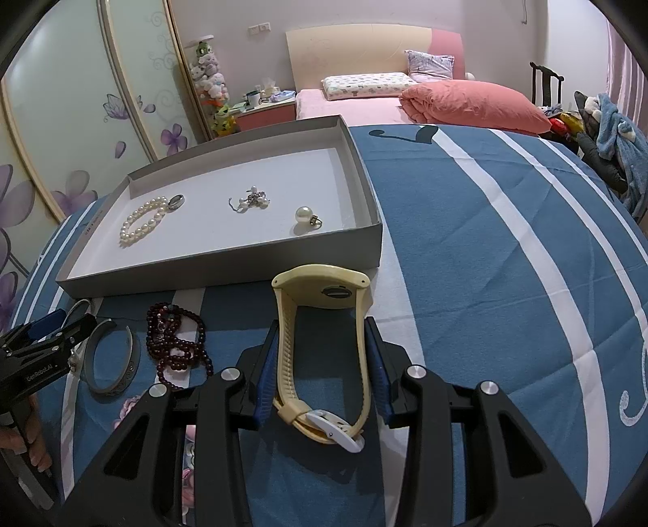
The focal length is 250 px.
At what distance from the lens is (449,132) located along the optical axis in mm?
282

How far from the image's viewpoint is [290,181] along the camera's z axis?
0.753ft

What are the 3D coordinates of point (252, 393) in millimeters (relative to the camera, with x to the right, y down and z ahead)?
(-22, 40, 67)

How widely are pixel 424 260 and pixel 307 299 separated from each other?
0.079 m

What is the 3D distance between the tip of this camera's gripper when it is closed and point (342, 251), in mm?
45

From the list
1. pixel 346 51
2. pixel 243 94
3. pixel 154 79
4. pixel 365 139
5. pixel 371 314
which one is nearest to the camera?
pixel 371 314

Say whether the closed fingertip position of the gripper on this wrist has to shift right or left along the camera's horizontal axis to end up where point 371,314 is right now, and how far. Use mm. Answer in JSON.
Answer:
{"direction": "right", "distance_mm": 25}

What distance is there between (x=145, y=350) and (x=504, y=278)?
24.5 centimetres

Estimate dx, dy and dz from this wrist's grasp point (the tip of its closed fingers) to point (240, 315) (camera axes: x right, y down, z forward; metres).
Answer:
(-0.051, -0.005, 0.013)

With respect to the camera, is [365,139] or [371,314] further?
[365,139]

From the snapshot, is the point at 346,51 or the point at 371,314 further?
the point at 346,51

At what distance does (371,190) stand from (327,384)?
112 millimetres

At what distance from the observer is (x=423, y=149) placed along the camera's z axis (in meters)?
0.250

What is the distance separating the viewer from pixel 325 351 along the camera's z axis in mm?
123

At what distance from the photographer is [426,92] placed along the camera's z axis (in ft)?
2.777

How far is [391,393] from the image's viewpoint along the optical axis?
0.068 meters

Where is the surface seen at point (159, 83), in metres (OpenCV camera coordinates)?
(-1.150, -1.258, 1.112)

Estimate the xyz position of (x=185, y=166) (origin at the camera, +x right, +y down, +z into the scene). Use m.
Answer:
(-0.186, -0.131, 0.281)

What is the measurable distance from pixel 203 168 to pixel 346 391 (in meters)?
0.305

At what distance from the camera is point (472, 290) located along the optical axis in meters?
0.131

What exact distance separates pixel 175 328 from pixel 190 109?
7.298 ft

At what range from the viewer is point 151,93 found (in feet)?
3.468

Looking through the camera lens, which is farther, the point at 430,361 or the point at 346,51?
the point at 346,51

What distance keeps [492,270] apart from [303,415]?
0.463 feet

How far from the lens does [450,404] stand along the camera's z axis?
0.062 metres

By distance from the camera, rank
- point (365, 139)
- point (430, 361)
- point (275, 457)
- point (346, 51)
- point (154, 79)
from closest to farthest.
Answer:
point (275, 457)
point (430, 361)
point (365, 139)
point (154, 79)
point (346, 51)

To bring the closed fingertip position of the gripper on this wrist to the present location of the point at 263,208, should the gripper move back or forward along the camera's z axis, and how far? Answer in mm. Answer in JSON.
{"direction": "forward", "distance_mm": 77}
